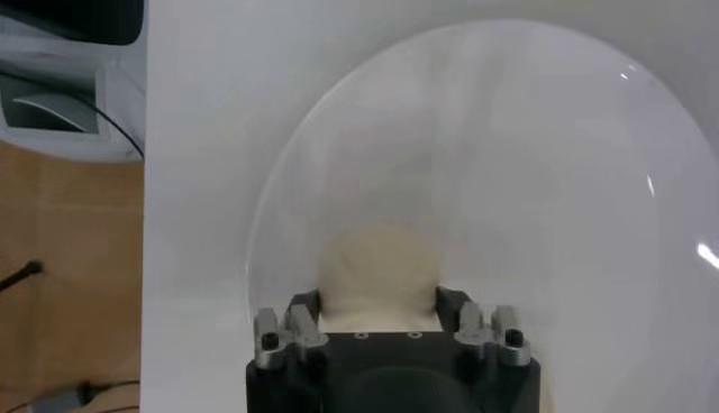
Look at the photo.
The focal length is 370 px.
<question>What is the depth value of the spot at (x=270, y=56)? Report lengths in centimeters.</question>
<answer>23.0 cm</answer>
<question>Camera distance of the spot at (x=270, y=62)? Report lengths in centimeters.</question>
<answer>23.1 cm</answer>
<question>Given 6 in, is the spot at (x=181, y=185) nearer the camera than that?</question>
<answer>No</answer>
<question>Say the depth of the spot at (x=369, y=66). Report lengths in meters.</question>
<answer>0.208 m</answer>
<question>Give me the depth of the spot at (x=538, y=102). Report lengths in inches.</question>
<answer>9.1 in</answer>
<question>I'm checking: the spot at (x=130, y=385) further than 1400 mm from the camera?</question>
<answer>No</answer>
